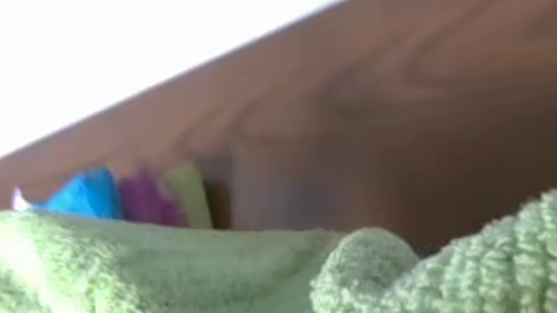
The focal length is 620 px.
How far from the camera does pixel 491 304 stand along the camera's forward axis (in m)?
0.080

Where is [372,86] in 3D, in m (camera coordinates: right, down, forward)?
(0.076, -0.055, 0.491)

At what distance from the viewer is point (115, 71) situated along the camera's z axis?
2.580 ft

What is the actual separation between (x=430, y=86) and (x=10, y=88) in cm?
63.6

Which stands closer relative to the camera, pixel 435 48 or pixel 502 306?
pixel 502 306

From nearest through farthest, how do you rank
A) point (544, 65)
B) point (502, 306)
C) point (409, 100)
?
point (502, 306), point (544, 65), point (409, 100)

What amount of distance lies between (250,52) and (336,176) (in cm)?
21.9

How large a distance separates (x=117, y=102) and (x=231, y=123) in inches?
10.88

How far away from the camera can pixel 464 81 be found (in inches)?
16.66

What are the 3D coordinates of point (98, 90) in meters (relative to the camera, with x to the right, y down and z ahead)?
(-0.224, -0.083, 0.836)

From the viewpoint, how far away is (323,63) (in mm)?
550

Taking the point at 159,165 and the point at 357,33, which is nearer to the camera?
the point at 357,33

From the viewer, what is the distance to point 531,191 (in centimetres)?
34.9

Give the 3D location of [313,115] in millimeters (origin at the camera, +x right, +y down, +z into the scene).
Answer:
(32, -35, 531)

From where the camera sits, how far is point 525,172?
14.09 inches

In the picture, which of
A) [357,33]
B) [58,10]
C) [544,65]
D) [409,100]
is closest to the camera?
[544,65]

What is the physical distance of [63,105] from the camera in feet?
2.926

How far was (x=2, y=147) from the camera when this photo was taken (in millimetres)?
1055

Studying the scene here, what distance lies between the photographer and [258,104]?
0.598 m

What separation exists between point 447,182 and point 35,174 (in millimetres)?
702

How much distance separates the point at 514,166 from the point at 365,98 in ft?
0.510

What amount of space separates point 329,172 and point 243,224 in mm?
98
